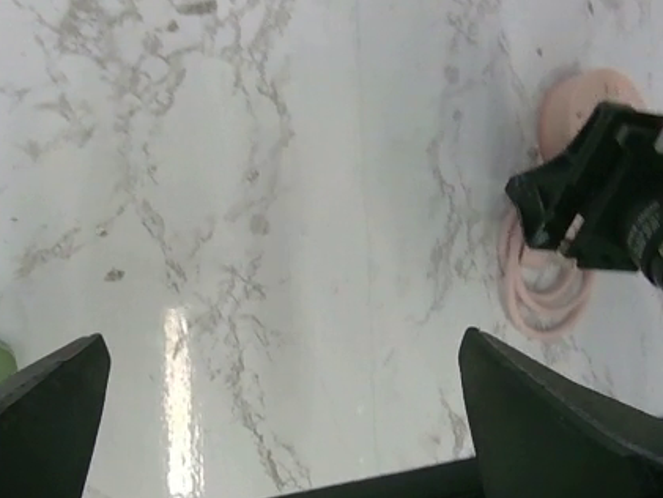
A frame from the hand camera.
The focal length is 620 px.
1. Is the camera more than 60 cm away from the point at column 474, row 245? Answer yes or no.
no
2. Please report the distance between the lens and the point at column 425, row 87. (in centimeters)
The depth is 45.2 cm.
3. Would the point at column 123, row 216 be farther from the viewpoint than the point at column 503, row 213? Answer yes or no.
no
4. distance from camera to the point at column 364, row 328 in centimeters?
Close to 41.4 cm.
